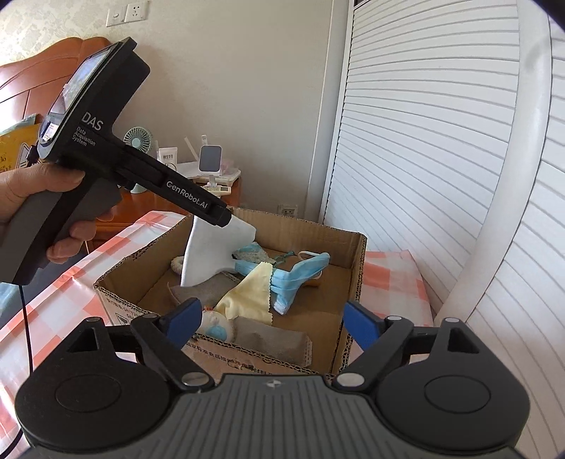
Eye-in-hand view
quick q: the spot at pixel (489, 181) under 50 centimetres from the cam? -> yes
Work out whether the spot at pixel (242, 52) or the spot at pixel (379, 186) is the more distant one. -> the spot at pixel (242, 52)
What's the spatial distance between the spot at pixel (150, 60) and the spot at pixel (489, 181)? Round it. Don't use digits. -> one hundred two centimetres
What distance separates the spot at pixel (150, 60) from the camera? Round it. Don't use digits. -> sixty-nine centimetres
